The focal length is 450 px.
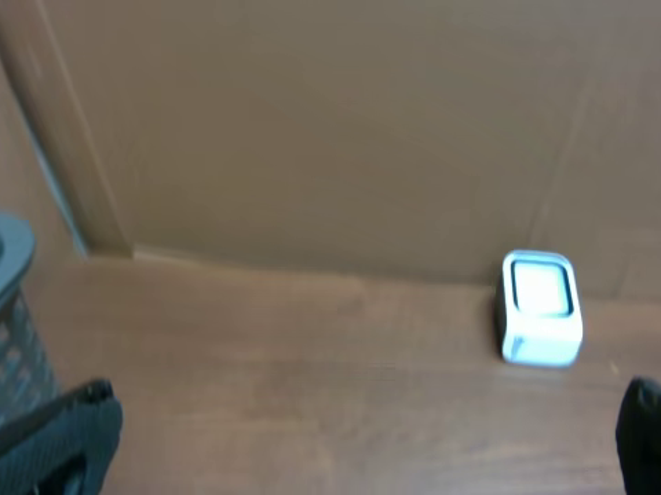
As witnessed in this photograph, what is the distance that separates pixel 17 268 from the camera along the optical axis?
0.999 feet

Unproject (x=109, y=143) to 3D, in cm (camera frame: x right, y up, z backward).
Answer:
(-31.1, 14.6, -63.2)

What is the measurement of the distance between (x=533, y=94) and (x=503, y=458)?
15.71 inches

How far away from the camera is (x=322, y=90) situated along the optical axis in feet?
1.76

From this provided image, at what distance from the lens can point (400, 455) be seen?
46.7 centimetres

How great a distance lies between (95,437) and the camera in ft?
0.29

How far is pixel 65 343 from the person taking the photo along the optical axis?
591 millimetres

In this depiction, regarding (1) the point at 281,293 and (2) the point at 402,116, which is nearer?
(2) the point at 402,116

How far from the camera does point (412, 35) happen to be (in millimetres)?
481

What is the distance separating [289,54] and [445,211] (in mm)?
284

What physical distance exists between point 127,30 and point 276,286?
1.245 feet

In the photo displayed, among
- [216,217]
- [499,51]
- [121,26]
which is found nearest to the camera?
[499,51]

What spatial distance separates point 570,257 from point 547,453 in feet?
0.92

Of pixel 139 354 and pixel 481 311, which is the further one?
pixel 481 311

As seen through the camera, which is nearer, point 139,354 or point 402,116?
point 402,116

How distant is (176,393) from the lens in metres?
0.53

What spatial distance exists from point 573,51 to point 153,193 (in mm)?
577

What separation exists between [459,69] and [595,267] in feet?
1.15

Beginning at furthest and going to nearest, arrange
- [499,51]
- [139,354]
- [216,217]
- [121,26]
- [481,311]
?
1. [216,217]
2. [481,311]
3. [139,354]
4. [121,26]
5. [499,51]

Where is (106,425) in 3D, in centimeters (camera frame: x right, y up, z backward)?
(-4.6, -3.7, -9.3)

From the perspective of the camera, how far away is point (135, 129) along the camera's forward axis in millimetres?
613

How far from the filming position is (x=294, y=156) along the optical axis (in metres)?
0.60

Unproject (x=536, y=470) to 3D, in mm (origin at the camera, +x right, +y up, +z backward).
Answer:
(212, -230, -452)
